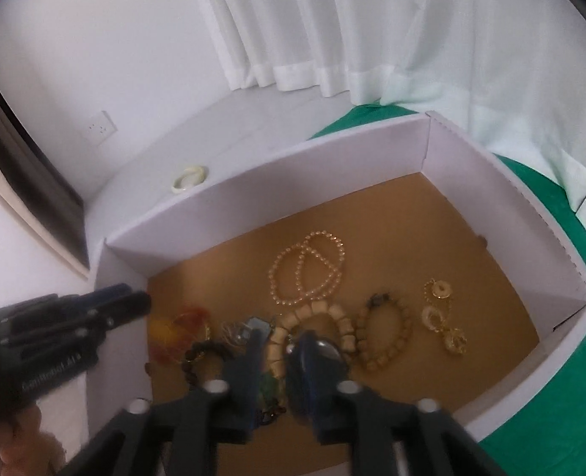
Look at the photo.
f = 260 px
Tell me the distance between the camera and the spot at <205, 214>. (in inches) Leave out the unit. 11.9
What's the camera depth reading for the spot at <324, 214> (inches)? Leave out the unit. 13.3
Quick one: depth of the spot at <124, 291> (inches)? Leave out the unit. 6.7
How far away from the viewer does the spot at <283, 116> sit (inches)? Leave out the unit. 23.0
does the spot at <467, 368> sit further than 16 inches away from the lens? no
